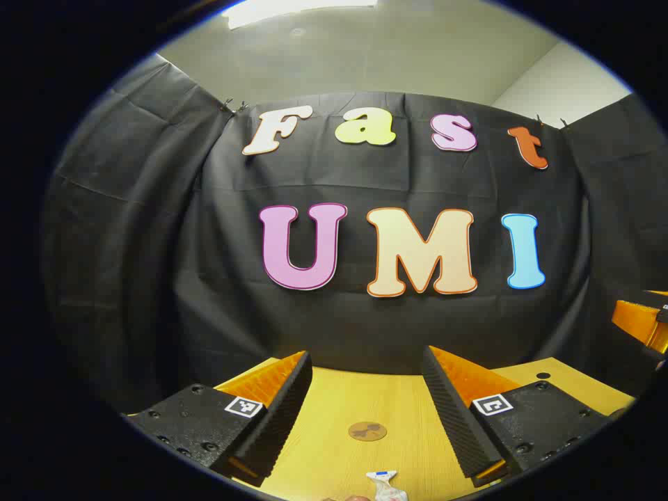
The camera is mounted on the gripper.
> If I'm looking through this camera, how far away is pixel (475, 231) (mm)? A rough figure will do.
roughly 579 millimeters
> If I'm looking through this camera, how far away is pixel (528, 137) (mm)? A rough figure will do.
roughly 561 millimeters
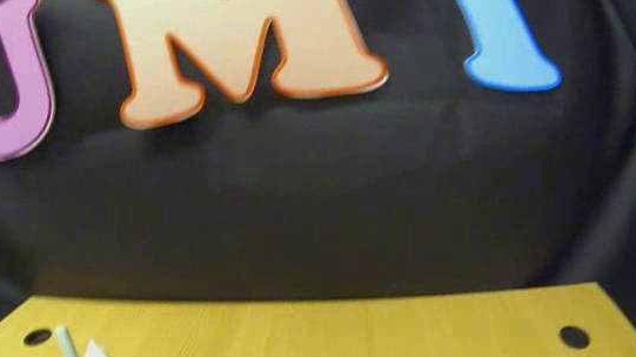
> If I'm looking through this camera, how far away is pixel (424, 269) (mm)? A rough figure will do.
roughly 525 millimeters
> If I'm looking through this camera, how far away is pixel (417, 355) (mm)? A rough figure will do.
roughly 418 millimeters
